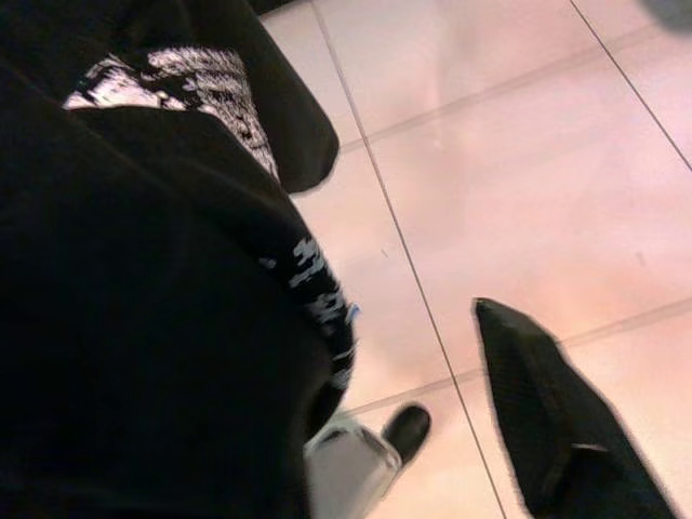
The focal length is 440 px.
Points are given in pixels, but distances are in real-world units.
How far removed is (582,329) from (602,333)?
0.103ft

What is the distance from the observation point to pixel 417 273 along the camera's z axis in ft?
2.740

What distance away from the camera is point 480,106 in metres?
0.917

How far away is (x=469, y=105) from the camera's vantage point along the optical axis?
0.924 metres

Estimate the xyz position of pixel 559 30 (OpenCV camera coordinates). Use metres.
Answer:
(0.450, -0.469, 0.925)

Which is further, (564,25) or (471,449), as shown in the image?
(564,25)

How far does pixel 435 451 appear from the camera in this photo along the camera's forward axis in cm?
71.7

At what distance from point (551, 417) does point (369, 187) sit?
2.818 ft

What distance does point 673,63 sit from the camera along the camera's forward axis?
858 mm

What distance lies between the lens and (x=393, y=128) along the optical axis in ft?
3.121

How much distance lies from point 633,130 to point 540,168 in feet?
0.610

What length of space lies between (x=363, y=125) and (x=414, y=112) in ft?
0.372

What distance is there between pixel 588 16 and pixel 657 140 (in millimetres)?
310

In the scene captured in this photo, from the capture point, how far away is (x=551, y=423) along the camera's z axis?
0.075 meters

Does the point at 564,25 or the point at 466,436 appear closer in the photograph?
the point at 466,436

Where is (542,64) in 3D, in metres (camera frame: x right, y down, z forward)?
(0.409, -0.394, 0.913)

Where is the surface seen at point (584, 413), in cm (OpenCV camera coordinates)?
(4.1, 2.8, 7.5)

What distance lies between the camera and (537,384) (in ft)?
0.262

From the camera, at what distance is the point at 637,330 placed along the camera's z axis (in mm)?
720

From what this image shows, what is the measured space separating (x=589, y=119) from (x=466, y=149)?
0.242m
